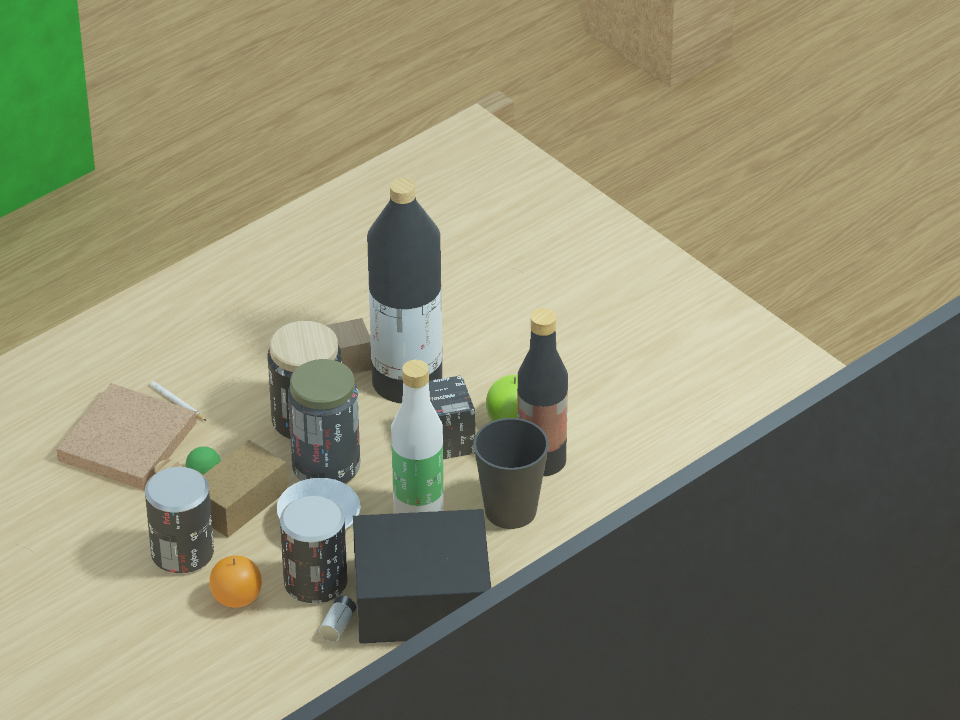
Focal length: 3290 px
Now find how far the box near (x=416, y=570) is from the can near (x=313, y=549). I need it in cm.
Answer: 12 centimeters.
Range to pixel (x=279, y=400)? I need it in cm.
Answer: 397 centimeters.
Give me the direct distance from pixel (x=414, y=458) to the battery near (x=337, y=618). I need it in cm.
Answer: 21 centimeters.
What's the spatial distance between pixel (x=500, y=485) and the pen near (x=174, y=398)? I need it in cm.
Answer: 47 centimeters.
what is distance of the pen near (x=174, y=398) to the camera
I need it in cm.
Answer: 405 centimeters.
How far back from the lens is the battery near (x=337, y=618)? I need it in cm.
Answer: 375 centimeters.
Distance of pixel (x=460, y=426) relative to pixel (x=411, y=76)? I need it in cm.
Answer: 208 centimeters.
